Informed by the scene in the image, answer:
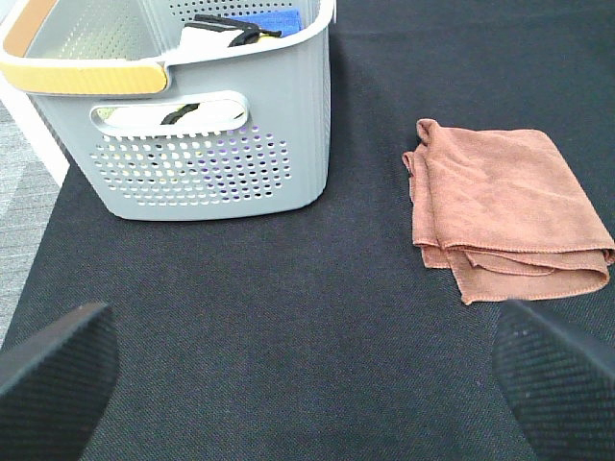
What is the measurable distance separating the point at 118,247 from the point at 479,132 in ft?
1.166

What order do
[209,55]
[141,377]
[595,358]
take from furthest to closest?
1. [141,377]
2. [209,55]
3. [595,358]

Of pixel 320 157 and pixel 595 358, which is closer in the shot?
pixel 595 358

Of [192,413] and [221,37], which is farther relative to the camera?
[221,37]

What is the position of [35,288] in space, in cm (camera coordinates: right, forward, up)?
(-23.1, 40.9, -6.8)

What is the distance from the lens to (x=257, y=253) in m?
0.409

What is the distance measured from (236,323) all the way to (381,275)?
0.121 m

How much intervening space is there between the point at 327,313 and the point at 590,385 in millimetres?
286

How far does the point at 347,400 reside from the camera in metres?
0.326

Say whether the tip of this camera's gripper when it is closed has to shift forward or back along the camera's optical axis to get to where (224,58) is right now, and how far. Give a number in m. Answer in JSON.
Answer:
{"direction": "forward", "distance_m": 0.172}

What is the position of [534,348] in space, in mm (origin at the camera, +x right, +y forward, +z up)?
(50, 104, -30)

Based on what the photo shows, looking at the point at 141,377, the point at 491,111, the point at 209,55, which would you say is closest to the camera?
the point at 209,55

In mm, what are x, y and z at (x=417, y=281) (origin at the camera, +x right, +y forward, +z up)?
(89, 378, -58)

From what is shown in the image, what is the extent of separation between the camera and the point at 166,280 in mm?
400

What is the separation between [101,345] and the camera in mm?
109

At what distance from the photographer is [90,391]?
0.345ft

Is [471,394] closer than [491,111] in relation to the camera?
Yes

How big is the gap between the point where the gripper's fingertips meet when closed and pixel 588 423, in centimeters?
6.2

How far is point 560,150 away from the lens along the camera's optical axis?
45.5 centimetres

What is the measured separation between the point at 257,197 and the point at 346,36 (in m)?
0.315

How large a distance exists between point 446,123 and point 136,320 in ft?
1.149

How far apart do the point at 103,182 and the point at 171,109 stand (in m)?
0.097

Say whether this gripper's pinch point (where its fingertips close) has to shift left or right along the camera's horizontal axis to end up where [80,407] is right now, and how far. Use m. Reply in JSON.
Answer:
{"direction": "left", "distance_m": 0.047}

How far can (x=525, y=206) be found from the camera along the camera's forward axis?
1.298ft

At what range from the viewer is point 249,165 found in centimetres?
37.7

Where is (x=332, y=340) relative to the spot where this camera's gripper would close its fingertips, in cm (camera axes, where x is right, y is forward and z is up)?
(2.0, 23.2, -6.6)

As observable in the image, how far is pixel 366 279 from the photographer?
38.3 cm
